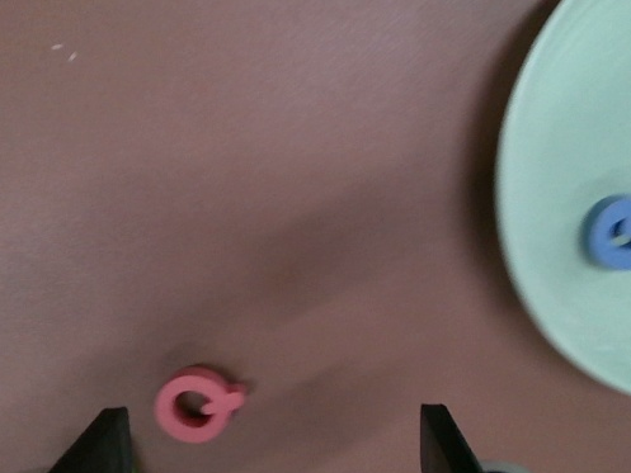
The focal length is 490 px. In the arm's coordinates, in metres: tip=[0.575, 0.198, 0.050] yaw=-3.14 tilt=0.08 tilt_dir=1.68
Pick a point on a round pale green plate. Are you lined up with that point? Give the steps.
Round pale green plate: at (607, 118)
Spot straight below the gripper: (280, 346)
Gap right in the picture ≈ 0.135 m
Gap up in the picture ≈ 0.098 m
Picture right, in the arm's axes = (cos(yaw), sin(yaw)) = (cos(-3.14), sin(-3.14)) = (-1.000, -0.002)
Picture up, in the arm's axes = (-sin(yaw), cos(yaw)) = (0.002, -1.000)
Move = gap right × picture right + gap up × picture up = 0.135 × (-1.000, -0.002) + 0.098 × (0.002, -1.000) = (-0.135, -0.098) m
Target = tip + move = (0.575, 0.198) + (-0.135, -0.098) = (0.440, 0.100) m
Distance to move = √((-0.135)² + (-0.098)²) = 0.167 m
Lined up (within 0.02 m)? 0.167 ≥ 0.02, so no
